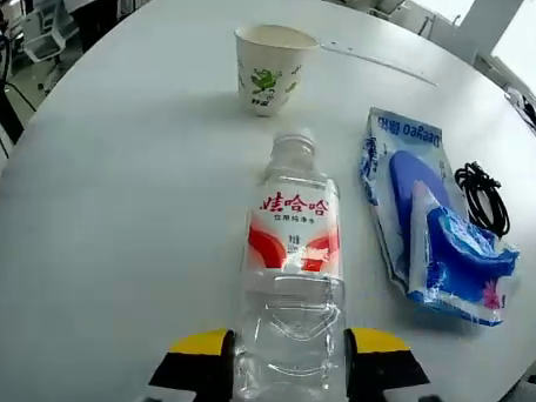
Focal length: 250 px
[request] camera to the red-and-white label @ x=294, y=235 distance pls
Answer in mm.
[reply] 116 mm.
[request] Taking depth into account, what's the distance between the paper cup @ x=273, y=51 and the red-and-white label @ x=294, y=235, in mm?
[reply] 149 mm.
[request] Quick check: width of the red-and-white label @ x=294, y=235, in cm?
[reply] 4.4 cm.
